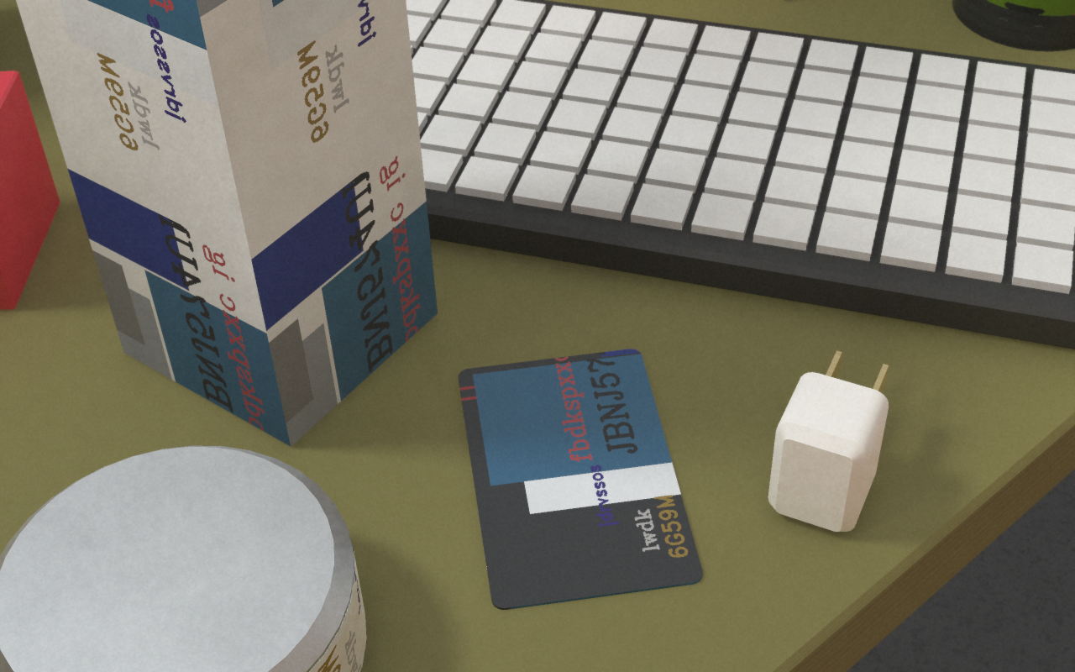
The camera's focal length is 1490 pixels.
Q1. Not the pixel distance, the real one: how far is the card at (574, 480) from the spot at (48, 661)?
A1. 0.14 m

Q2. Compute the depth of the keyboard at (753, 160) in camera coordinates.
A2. 0.48 m

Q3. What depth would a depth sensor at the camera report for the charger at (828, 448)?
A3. 0.37 m

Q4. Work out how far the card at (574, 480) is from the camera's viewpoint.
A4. 0.40 m

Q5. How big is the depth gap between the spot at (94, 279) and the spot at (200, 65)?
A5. 0.14 m

